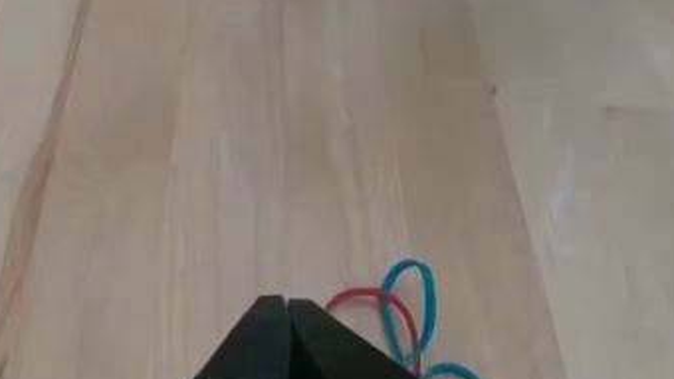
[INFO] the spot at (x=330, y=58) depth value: 30.1 centimeters
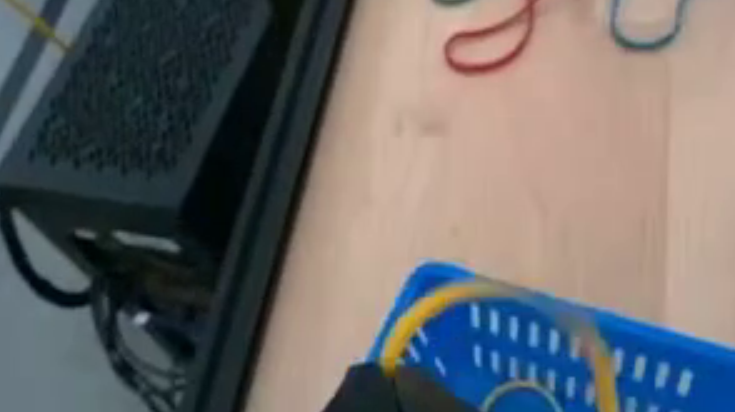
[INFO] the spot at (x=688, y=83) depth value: 37.0 centimeters
